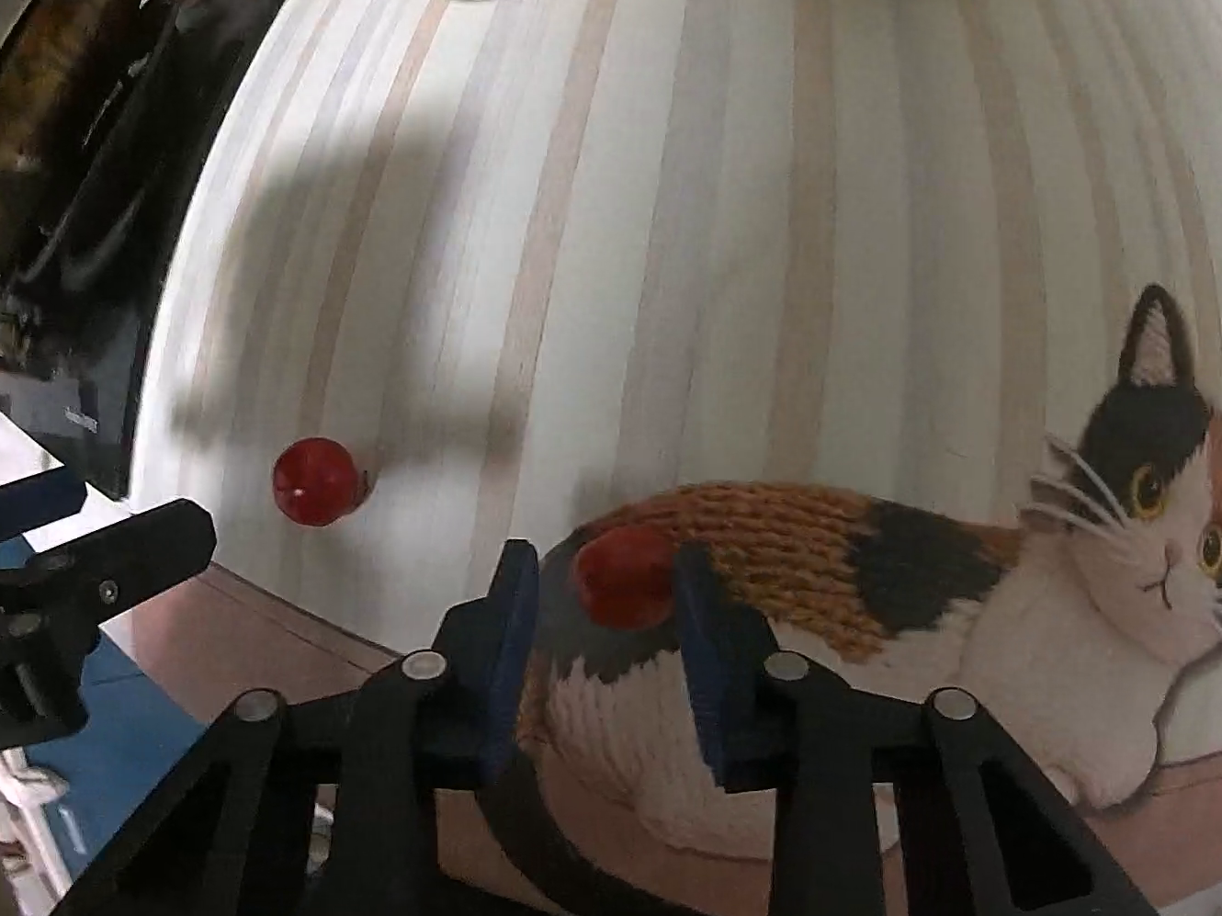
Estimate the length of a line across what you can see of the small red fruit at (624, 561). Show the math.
Physical span ≈ 2.6 cm
Endpoints: (618, 630), (628, 524)
Span in the image = sqrt((628 - 618)^2 + (630 - 524)^2) = 106 px
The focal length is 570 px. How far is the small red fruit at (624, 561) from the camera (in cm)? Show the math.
Distance = focal length * physical span / span in the image = 570 * 2.6 / 106 = 14.0 cm
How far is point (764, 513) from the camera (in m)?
0.141
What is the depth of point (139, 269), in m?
0.245
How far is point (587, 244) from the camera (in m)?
0.165
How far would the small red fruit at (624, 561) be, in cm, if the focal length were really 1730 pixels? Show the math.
Distance = focal length * physical span / span in the image = 1730 * 2.6 / 106 = 42.4 cm
